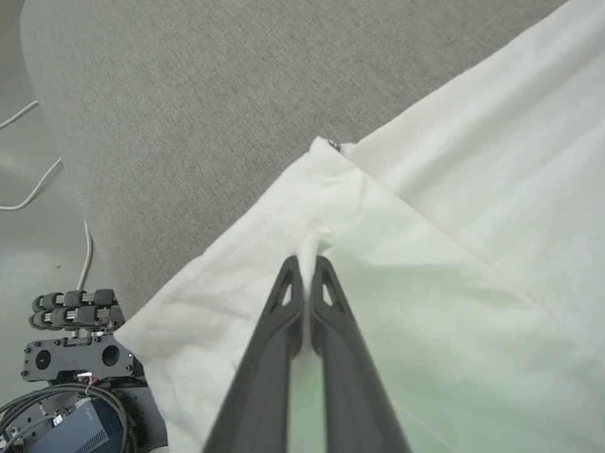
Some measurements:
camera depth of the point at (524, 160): 14.0 cm.
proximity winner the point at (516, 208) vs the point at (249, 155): The point at (516, 208).
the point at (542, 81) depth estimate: 13.3 cm.
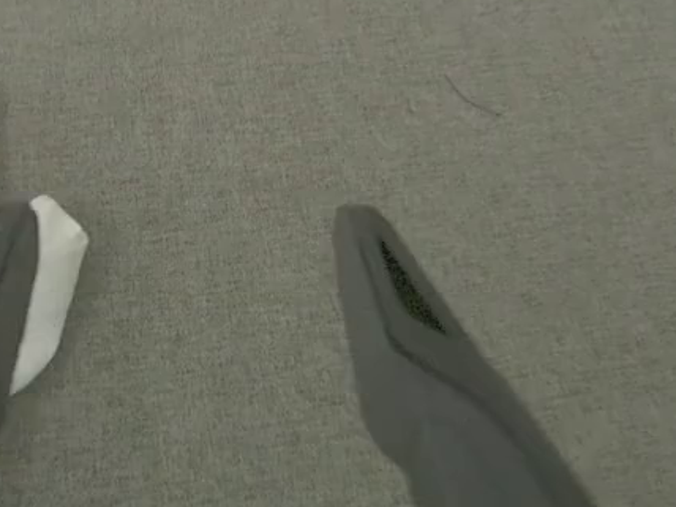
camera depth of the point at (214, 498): 20.3 cm.
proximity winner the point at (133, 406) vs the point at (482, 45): The point at (133, 406).
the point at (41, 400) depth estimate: 20.1 cm.
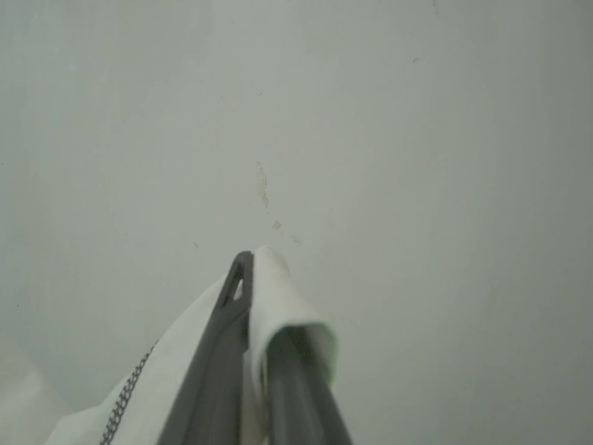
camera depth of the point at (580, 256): 42.3 cm.
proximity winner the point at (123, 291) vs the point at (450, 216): The point at (450, 216).
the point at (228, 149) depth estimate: 54.2 cm.
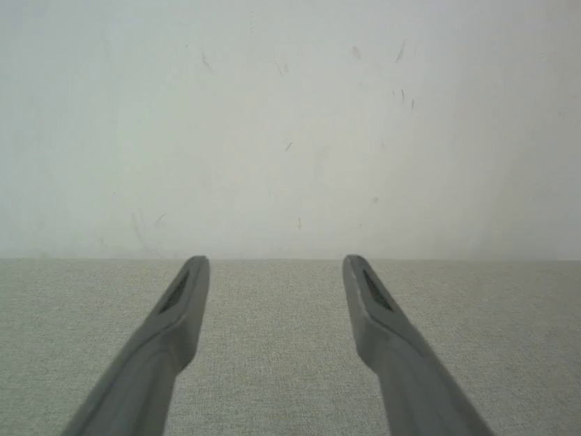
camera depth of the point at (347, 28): 45.1 cm.
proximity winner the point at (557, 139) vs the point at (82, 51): The point at (82, 51).
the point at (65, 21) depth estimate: 40.7 cm.
